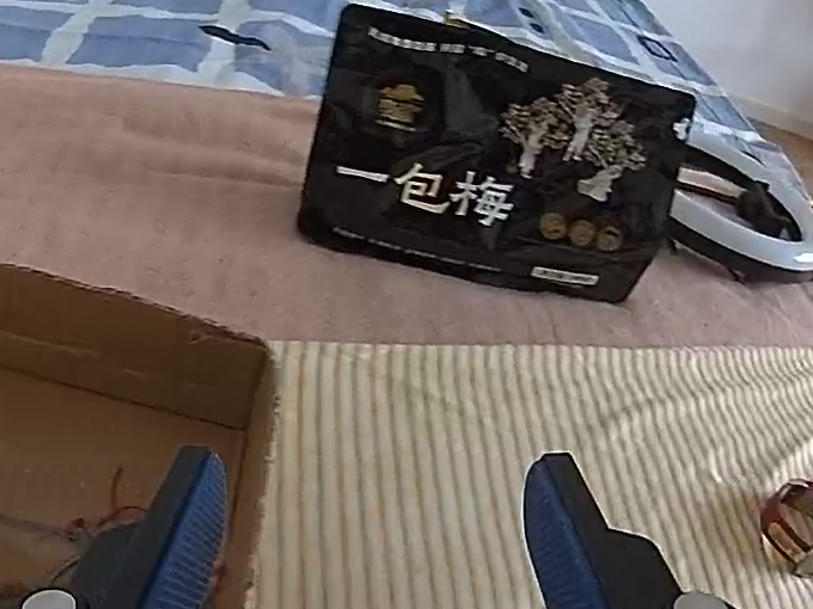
compared to the black snack bag located at x=476, y=154, the cardboard box located at x=5, y=403 is more to the left in this shot.
Toward the cardboard box located at x=5, y=403, the black snack bag located at x=476, y=154 must move in the image in this vertical direction: down.
